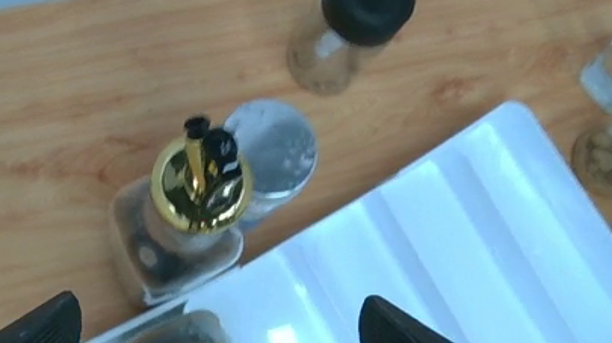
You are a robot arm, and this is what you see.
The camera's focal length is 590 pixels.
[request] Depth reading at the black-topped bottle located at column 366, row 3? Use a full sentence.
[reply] The black-topped bottle located at column 366, row 3 is at a depth of 40.1 cm.
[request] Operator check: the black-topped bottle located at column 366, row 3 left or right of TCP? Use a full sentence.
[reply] To center on the black-topped bottle located at column 366, row 3, the arm must translate right.
